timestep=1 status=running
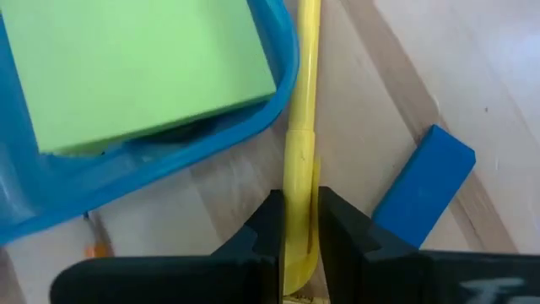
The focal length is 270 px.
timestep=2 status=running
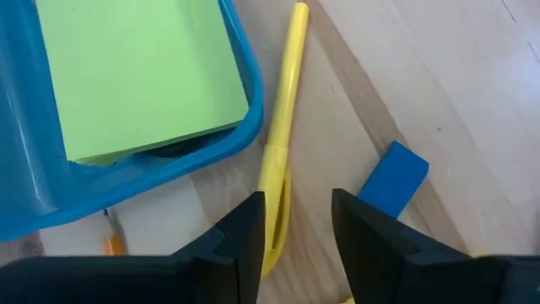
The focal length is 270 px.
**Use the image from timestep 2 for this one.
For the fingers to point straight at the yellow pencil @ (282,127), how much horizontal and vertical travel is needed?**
left by 0.5 centimetres; up by 2.3 centimetres

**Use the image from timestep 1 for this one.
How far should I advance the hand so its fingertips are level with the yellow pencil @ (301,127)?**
~0.8 centimetres

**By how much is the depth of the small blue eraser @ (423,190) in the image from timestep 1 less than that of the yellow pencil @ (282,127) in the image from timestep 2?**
2.9 centimetres

